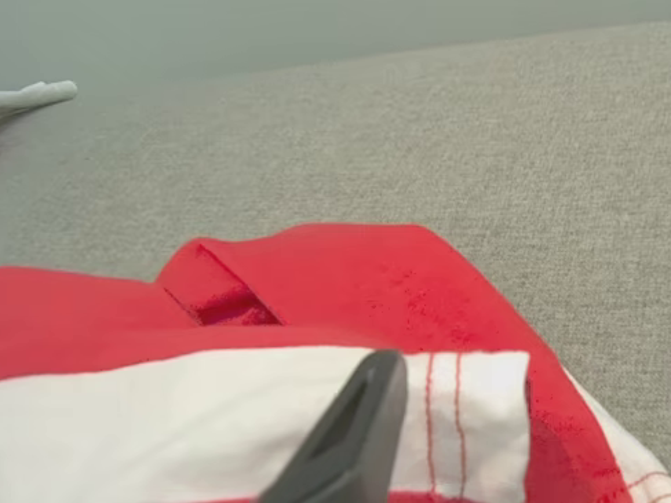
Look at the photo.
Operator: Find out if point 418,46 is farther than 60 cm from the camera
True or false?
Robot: True.
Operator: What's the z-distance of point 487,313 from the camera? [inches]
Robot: 7.0
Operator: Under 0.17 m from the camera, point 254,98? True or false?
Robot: False.
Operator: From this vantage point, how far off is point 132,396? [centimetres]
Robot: 15.6
